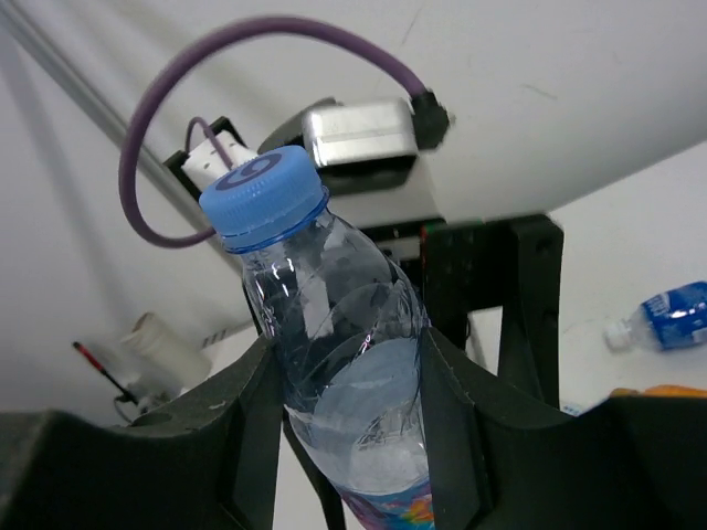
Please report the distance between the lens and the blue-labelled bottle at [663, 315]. 47.3 centimetres.
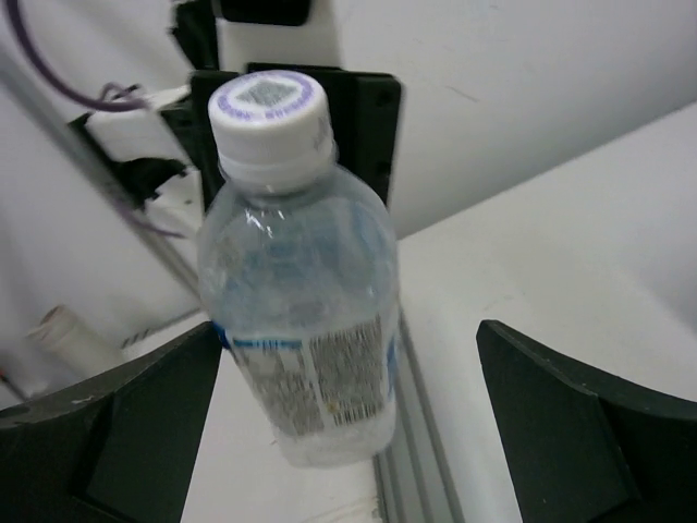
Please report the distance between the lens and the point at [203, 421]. 13.0 centimetres.
